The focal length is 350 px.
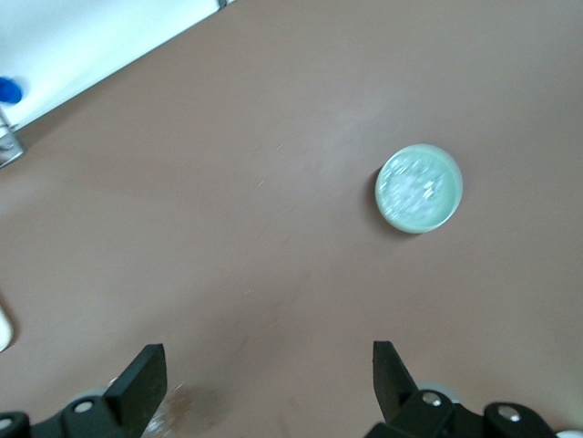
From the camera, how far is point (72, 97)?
23.26 inches

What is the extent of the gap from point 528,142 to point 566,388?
1.436 ft

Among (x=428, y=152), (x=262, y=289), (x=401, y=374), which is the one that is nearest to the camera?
(x=401, y=374)

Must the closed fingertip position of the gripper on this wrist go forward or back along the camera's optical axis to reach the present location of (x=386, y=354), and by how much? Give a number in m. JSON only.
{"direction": "back", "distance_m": 0.033}

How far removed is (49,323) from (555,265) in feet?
2.89

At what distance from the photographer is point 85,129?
1.939 ft

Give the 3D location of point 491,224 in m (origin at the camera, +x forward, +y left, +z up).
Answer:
(0.612, -0.346, -0.008)

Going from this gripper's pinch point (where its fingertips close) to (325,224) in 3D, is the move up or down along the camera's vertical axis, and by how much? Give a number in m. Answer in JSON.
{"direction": "up", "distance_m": 0.052}

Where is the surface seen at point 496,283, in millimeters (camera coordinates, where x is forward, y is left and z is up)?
(613, -356, -110)

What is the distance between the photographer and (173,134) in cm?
59.6

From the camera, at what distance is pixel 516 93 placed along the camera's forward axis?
2.008 ft

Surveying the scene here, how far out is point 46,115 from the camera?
59.0 cm

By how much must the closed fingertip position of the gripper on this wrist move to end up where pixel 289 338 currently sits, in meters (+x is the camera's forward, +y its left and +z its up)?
(0.441, -0.003, -0.143)

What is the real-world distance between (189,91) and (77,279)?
37.0 cm

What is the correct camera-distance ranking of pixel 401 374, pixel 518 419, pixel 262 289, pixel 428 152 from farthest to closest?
pixel 262 289 → pixel 428 152 → pixel 401 374 → pixel 518 419

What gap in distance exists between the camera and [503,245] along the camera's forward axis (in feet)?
2.01

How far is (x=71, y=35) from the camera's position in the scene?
0.55 m

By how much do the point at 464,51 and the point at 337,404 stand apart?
0.65 m

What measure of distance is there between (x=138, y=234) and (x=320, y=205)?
1.026ft

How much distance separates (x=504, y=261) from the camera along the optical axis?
0.61m

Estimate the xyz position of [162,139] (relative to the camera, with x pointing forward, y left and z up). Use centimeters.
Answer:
(59.5, 22.2, 13.8)

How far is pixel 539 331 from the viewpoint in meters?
0.62

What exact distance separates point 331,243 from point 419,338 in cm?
22.6

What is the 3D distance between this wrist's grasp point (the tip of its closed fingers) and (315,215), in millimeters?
448

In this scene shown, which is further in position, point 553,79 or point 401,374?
point 553,79

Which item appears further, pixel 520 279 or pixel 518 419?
pixel 520 279
